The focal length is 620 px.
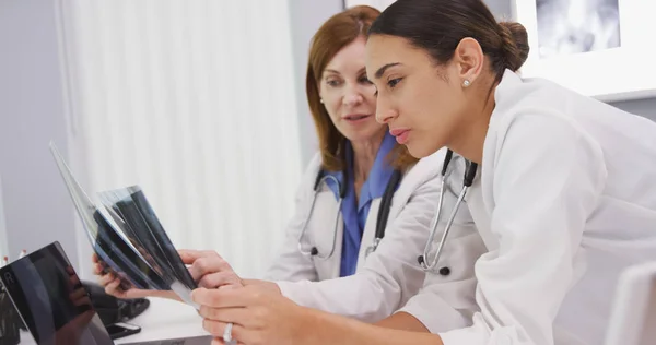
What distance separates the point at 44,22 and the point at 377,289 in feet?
7.70

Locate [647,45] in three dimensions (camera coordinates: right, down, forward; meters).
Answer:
(1.08, -0.43, 2.09)

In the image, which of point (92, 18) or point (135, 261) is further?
point (92, 18)

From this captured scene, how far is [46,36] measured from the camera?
2.89 meters

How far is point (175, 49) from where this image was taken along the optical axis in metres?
2.82

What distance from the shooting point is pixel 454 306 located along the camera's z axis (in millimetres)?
1099

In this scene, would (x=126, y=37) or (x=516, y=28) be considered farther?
(x=126, y=37)

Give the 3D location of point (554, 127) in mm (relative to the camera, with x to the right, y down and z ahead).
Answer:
(278, -56, 760)

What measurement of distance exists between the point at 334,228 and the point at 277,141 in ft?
4.29

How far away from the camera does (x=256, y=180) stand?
2834mm

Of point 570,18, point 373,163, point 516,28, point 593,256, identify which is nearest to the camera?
point 593,256

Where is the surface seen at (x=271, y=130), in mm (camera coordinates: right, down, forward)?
(-256, -192, 2820)

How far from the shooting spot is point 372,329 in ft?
2.65

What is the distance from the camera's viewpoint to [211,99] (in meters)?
2.82

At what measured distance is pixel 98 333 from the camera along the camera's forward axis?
3.41 feet

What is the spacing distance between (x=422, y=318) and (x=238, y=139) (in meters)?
1.87

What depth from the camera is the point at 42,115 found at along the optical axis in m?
2.91

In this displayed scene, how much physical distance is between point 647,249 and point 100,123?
2550mm

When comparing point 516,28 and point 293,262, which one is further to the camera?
point 293,262

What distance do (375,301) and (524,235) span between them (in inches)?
23.4

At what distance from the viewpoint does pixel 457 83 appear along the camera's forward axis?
946 millimetres

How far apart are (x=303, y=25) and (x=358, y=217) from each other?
56.0 inches

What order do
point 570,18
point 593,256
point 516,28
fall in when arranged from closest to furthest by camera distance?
point 593,256 → point 516,28 → point 570,18
